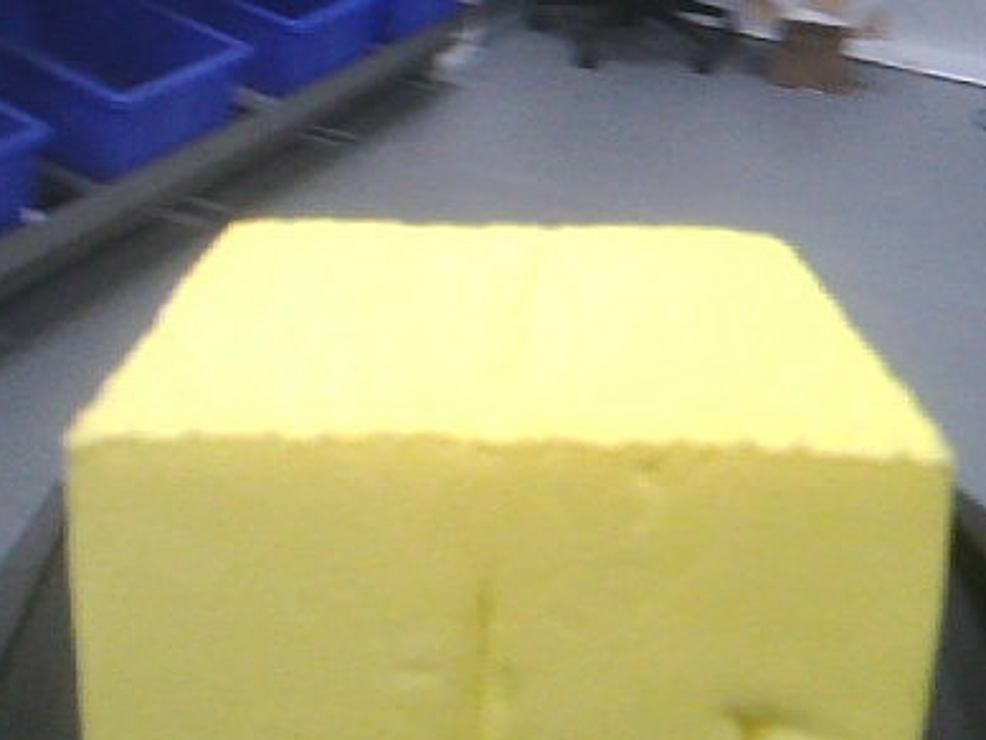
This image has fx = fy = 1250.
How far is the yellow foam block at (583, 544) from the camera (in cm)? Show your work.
Actual span ≈ 5.5 cm
Opposite edges: (69, 544), (946, 544)
Apparent span = 946 - 69 = 877 px
Distance from the camera = focal length · actual span / apparent span = 1250 · 5.5 / 877 = 7.8 cm
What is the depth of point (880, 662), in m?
0.081
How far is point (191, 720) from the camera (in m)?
0.080
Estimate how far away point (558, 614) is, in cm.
7.8
